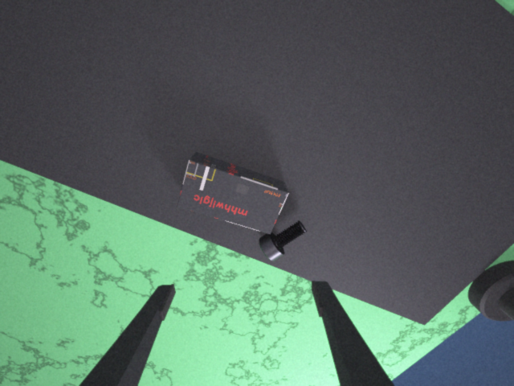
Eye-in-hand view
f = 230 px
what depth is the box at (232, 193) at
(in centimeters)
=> Around 22cm.
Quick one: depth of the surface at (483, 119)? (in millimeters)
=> Close to 235mm.
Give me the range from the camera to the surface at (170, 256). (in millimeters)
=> Looks like 290mm.
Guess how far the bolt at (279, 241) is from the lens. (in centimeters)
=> The depth is 26cm.
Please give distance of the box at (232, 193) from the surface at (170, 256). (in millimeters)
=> Around 133mm.
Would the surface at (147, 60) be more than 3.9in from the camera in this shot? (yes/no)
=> Yes
